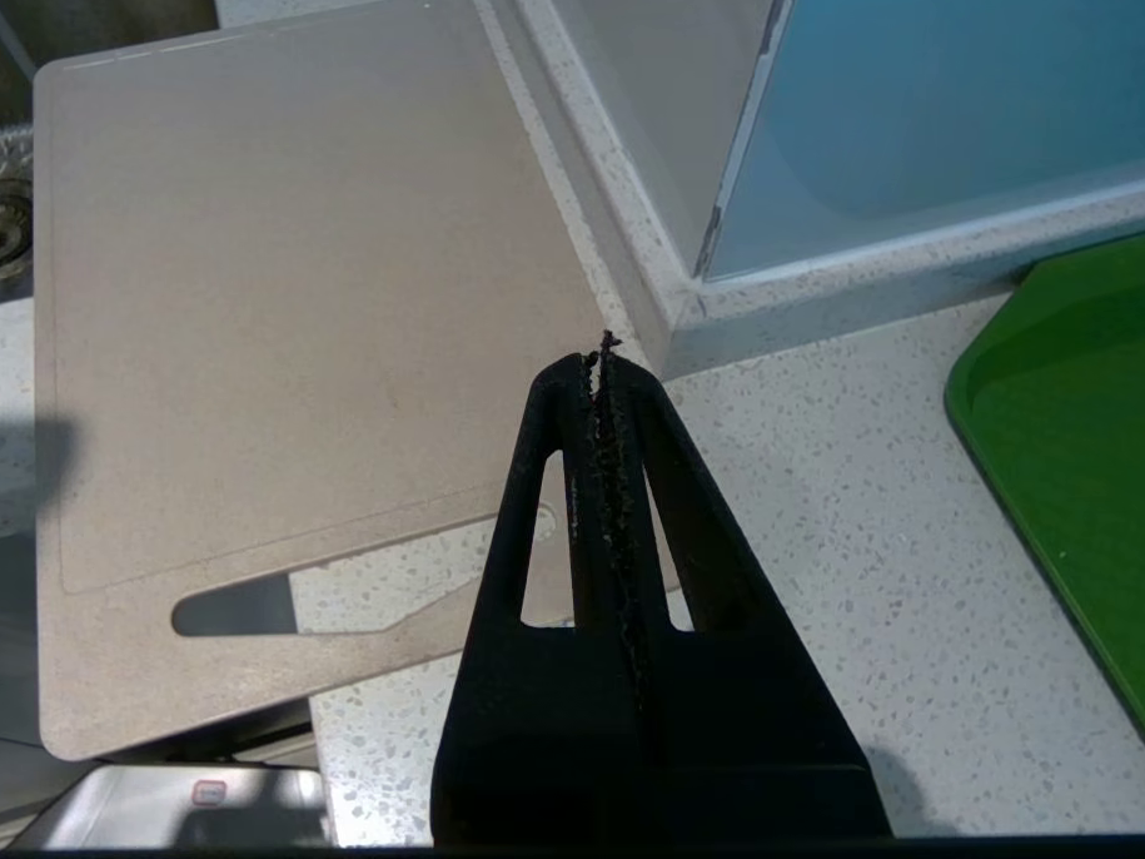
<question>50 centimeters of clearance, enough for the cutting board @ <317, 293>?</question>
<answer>yes</answer>
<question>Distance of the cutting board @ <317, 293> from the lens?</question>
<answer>Somewhere near 37.2 centimeters.</answer>
